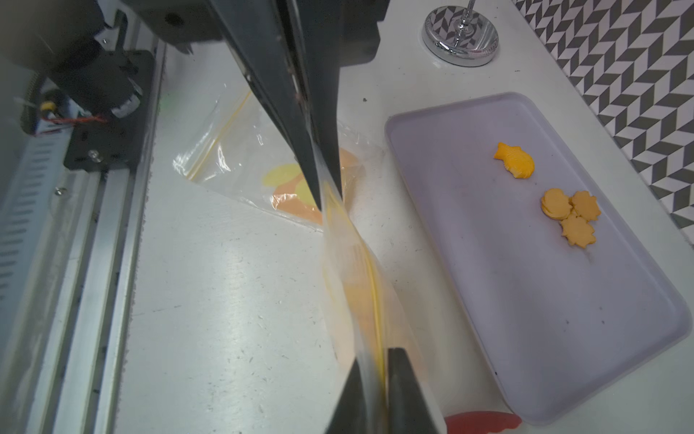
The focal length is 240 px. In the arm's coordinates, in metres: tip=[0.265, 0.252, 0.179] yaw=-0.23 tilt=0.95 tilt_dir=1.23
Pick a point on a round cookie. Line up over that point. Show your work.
Round cookie: at (555, 201)
Where the gripper would land: (372, 364)
Gap right in the picture ~ 0.289 m
Gap up in the picture ~ 0.188 m
Picture right, in the arm's axes = (cos(yaw), sin(yaw)) = (cos(-0.23), sin(-0.23)) = (0.974, -0.228)
Picture up, in the arm's axes = (-sin(yaw), cos(yaw)) = (0.228, 0.974)
Move = gap right * picture right + gap up * picture up = 0.289 * (0.974, -0.228) + 0.188 * (0.228, 0.974) = (0.324, 0.117) m
New position = tip + move = (0.265, 0.252) + (0.324, 0.117) = (0.589, 0.369) m
Length of the move = sqrt(0.324**2 + 0.117**2) = 0.344 m
Lined up before the move (within 0.02 m)? 0.344 >= 0.02, so no
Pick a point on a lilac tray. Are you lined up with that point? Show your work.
Lilac tray: at (574, 314)
Where the gripper would land: (372, 364)
Gap right in the picture ~ 0.273 m
Gap up in the picture ~ 0.050 m
Picture right, in the arm's axes = (cos(yaw), sin(yaw)) = (cos(-0.23), sin(-0.23)) = (0.974, -0.228)
Picture up, in the arm's axes = (-sin(yaw), cos(yaw)) = (0.228, 0.974)
Move = gap right * picture right + gap up * picture up = 0.273 * (0.974, -0.228) + 0.050 * (0.228, 0.974) = (0.277, -0.014) m
New position = tip + move = (0.265, 0.252) + (0.277, -0.014) = (0.542, 0.238) m
Length of the move = sqrt(0.277**2 + (-0.014)**2) = 0.277 m
Lined up (within 0.02 m)? 0.277 >= 0.02, so no
